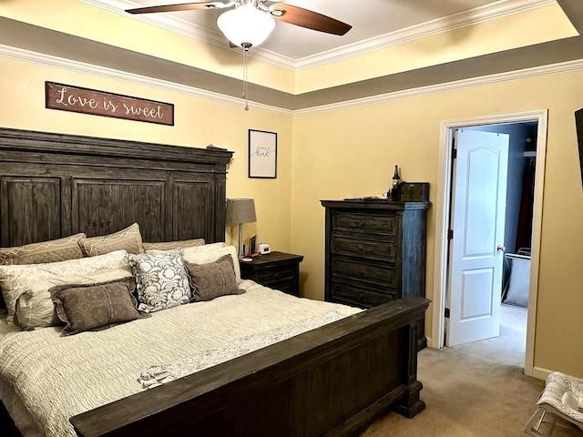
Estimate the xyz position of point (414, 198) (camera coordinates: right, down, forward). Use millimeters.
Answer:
(1123, -186, 3709)

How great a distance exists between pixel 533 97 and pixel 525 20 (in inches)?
26.1

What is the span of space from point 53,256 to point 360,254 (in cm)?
245

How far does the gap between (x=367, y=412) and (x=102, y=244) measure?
6.88 ft

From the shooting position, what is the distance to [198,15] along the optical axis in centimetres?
296

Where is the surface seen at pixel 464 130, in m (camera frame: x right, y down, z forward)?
(1.56, -0.80, 3.69)

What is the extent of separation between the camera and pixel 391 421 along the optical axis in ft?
8.27

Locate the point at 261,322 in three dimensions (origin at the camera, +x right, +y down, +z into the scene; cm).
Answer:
(-18, 63, 247)

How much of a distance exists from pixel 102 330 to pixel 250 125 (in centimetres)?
269

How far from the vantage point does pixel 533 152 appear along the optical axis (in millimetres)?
5531

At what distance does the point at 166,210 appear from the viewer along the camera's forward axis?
142 inches

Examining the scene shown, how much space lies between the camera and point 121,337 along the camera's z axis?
86.7 inches

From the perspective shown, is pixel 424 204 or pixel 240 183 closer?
pixel 424 204

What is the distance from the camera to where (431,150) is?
371 cm

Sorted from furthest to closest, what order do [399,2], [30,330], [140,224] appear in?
[140,224]
[399,2]
[30,330]

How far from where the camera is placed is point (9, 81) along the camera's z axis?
284cm

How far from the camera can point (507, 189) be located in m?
5.59

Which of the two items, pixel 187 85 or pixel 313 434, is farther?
pixel 187 85

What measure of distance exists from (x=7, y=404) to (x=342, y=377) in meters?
1.59

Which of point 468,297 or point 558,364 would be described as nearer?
point 558,364

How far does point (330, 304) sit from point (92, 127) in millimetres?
2296

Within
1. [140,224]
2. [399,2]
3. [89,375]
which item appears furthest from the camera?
[140,224]

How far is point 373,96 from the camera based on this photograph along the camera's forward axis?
404 centimetres
